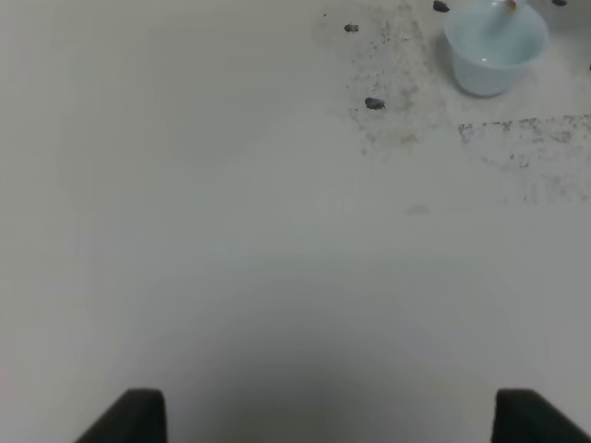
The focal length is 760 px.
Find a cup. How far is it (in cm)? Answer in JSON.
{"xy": [493, 39], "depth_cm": 44.4}
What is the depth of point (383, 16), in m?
0.48
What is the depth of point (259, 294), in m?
0.37
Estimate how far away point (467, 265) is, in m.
0.38
